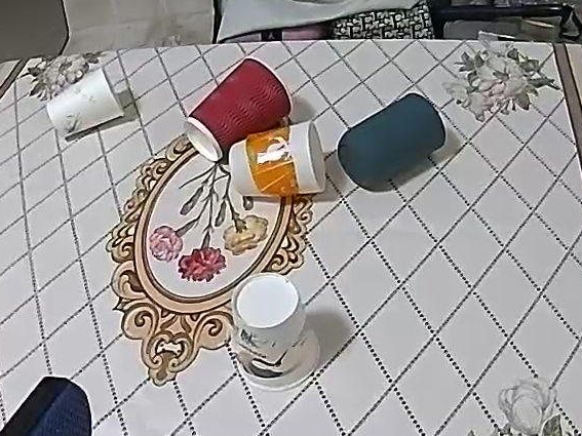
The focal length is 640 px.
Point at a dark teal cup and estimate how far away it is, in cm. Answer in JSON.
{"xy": [391, 141], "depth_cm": 67.1}
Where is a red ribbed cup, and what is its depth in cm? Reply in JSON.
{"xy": [241, 105], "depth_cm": 71.0}
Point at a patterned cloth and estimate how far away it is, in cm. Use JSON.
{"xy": [402, 308], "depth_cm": 59.1}
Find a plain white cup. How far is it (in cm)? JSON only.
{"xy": [83, 102], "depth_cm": 75.5}
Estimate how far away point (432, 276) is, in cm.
61.6
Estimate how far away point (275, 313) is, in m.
0.489
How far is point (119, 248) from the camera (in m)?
0.650
